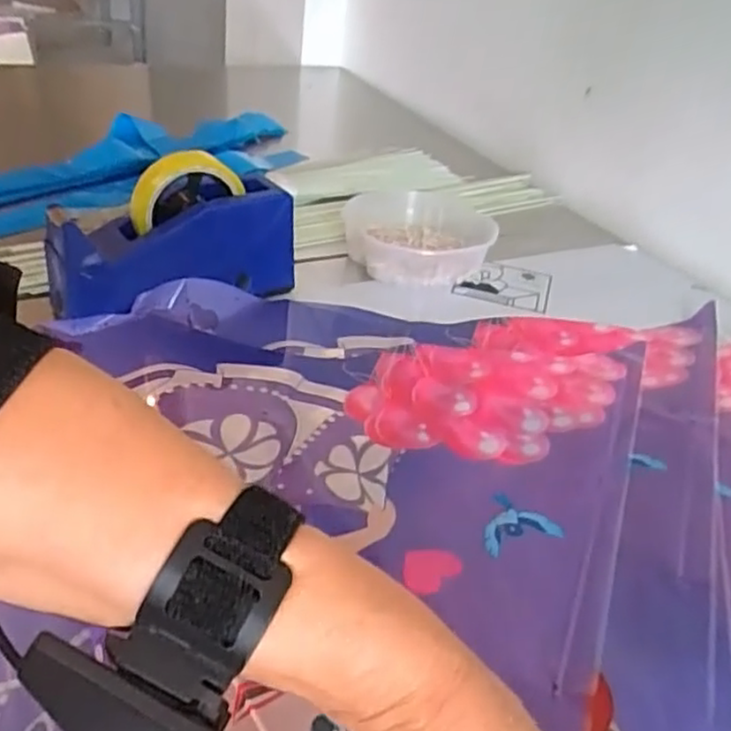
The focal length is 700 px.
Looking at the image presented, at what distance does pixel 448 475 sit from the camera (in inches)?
18.12

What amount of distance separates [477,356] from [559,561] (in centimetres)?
22.9

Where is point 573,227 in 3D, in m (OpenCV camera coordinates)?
(0.260, -0.173, 0.874)

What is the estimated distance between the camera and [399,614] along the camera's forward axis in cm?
20.9

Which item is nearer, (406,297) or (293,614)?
(293,614)

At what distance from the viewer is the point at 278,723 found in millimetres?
296

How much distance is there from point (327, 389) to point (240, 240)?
168 millimetres

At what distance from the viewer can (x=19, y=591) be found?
21.8cm

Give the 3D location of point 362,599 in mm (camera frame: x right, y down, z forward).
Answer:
(-1, 70, 210)

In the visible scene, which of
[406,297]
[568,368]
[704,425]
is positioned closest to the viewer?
[704,425]

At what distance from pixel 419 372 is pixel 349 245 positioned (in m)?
0.220

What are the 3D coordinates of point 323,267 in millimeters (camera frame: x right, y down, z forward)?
(-43, -99, 712)

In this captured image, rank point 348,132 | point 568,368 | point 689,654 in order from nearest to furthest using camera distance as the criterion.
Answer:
point 689,654, point 568,368, point 348,132

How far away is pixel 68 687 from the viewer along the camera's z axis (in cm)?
20.9

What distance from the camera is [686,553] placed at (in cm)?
40.3

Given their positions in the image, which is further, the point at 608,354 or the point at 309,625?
the point at 608,354

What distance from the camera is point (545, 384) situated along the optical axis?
570 millimetres

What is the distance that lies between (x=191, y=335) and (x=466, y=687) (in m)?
0.429

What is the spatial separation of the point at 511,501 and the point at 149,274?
33.5cm

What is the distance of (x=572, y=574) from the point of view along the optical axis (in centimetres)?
39.8

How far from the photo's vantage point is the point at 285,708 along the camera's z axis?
0.986ft

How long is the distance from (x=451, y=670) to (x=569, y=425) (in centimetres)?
34.8

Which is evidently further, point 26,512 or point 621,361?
point 621,361
